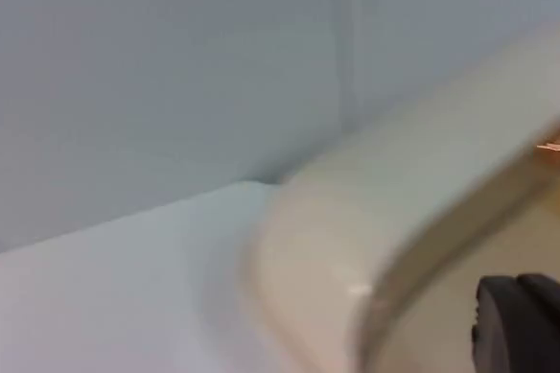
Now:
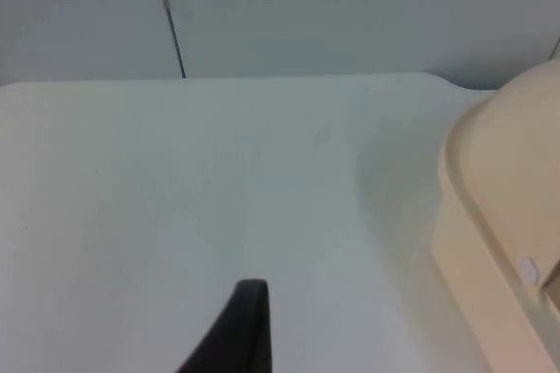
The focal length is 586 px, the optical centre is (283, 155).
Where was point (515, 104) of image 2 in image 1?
[272, 211]
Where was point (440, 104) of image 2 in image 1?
[262, 200]
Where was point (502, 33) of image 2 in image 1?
[298, 119]
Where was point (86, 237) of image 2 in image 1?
out of view
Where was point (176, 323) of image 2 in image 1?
out of view
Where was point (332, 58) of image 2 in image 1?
[144, 184]
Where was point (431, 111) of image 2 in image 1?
[254, 210]
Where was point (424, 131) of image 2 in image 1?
[251, 232]
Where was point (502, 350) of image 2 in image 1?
out of view
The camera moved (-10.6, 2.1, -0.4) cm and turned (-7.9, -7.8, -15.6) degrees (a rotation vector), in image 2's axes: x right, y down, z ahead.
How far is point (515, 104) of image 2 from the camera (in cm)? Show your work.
Match in image 1: (272, 211)
Lens distortion: small
With the camera's turn undone = (272, 211) rotated by (7.9, 7.8, 15.6) degrees = (347, 137)
Parallax in x = 347 - 515 = -168 px
Pixels from centre = 347 - 283 = 64 px
Depth = (focal length * move right - pixels from centre * move ahead) / parallax = (586 * (-10.6) - 64 * (-0.4)) / (-168) = (-6211.6 - (-25.6)) / (-168) = -6186 / (-168) = 36.8 cm
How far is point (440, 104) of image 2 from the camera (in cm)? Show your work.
Match in image 1: (262, 200)
Lens distortion: small
With the camera's turn undone = (262, 200) rotated by (7.9, 7.8, 15.6) degrees = (341, 123)
Parallax in x = 341 - 440 = -99 px
Pixels from centre = 341 - 283 = 58 px
Depth = (focal length * move right - pixels from centre * move ahead) / parallax = (586 * (-10.6) - 58 * (-0.4)) / (-99) = (-6211.6 - (-23.2)) / (-99) = -6188.4 / (-99) = 62.5 cm
